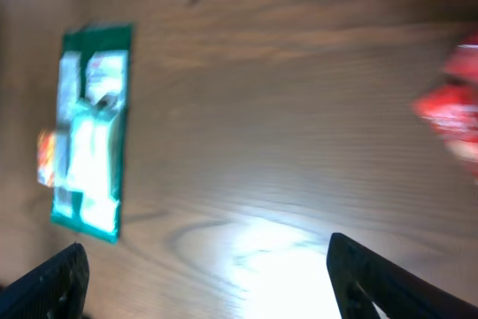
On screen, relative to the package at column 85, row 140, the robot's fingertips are lower.
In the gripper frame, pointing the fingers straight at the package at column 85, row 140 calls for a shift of 0.153 meters to the left and 0.064 meters down.
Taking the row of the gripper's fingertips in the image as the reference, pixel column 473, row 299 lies below it.
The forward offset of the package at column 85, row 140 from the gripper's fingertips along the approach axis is 0.280 meters.
